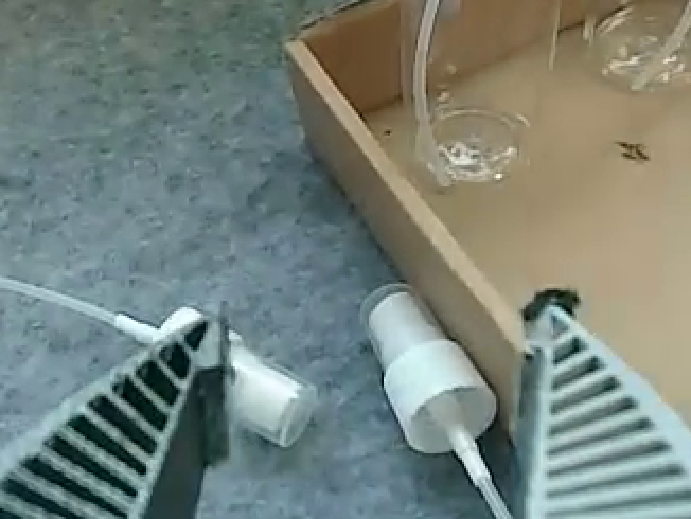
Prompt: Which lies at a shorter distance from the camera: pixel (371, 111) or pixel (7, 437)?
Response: pixel (7, 437)

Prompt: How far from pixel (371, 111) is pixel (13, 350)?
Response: 13.4 cm

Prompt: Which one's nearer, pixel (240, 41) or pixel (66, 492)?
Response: pixel (66, 492)

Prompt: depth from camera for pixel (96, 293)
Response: 27.8 cm

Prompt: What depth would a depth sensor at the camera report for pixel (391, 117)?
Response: 30.8 cm

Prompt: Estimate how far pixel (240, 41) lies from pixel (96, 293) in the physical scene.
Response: 11.5 cm

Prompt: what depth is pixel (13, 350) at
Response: 26.8 cm

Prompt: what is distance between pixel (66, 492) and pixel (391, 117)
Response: 22.9 cm

